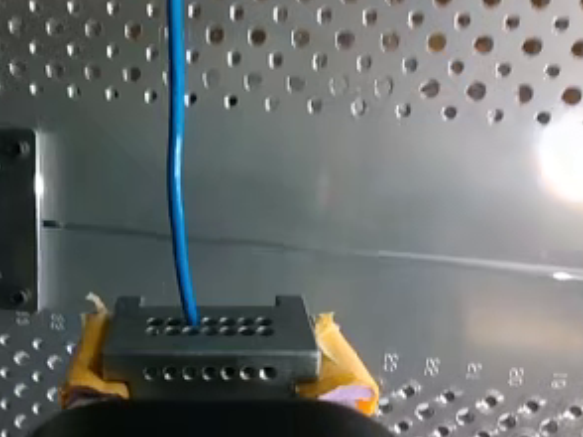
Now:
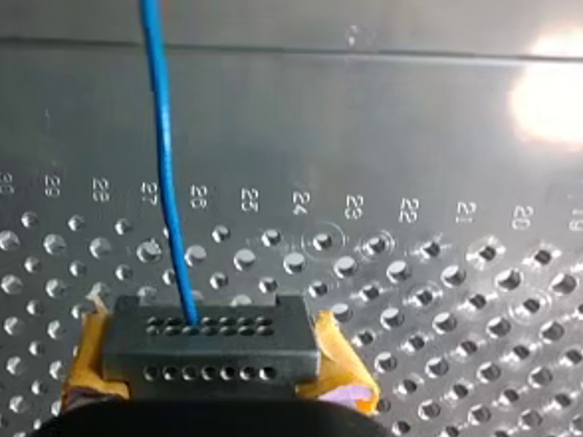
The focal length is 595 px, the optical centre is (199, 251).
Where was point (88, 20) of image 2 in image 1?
[198, 222]
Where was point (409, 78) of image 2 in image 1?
[431, 274]
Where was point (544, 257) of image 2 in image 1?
[533, 406]
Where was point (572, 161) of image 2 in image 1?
[552, 339]
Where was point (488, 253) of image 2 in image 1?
[490, 400]
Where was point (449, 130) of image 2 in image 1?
[460, 311]
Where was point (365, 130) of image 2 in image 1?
[399, 307]
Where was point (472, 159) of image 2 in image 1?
[478, 333]
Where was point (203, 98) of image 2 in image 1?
[279, 278]
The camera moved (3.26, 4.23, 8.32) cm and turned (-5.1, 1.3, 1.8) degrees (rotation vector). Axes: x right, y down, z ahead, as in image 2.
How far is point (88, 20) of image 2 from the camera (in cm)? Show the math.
Match in image 1: (198, 222)
Lens distortion: small
Without the rotation = (198, 222) rotated by (5.1, -1.3, -1.8) degrees = (183, 169)
Shift in y = 169 - 20 = 149 px
Pixels from centre = 169 - 251 = -82 px
Depth = (focal length × move down - pixels from centre × move ahead) / shift = (595 × 4.23 - (-82) × 8.32) / 149 = (2516.85 - (-682.24)) / 149 = 3199.09 / 149 = 21.5 cm
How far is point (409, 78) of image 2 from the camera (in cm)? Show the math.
Match in image 1: (431, 274)
Lens distortion: small
Without the rotation = (431, 274) rotated by (5.1, -1.3, -1.8) degrees = (416, 214)
Shift in y = 214 - 78 = 136 px
Pixels from centre = 214 - 251 = -37 px
Depth = (focal length × move down - pixels from centre × move ahead) / shift = (595 × 4.23 - (-37) × 8.32) / 136 = (2516.85 - (-307.84)) / 136 = 2824.69 / 136 = 20.8 cm
